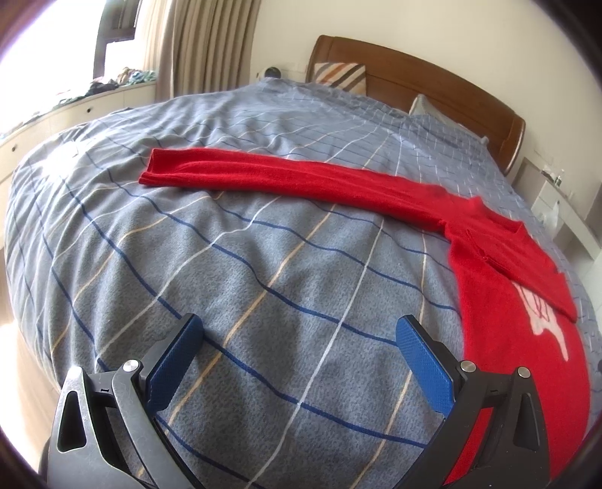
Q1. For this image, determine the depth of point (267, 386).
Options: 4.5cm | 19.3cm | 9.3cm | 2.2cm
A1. 9.3cm

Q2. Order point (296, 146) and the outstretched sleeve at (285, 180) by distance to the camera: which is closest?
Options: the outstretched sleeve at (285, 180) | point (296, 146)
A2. the outstretched sleeve at (285, 180)

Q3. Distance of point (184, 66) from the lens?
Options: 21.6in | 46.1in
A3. 46.1in

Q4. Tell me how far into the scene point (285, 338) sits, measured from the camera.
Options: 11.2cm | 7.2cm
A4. 11.2cm

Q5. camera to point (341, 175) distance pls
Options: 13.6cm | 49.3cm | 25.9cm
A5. 25.9cm

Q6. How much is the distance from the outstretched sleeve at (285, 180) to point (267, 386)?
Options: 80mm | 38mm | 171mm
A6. 171mm

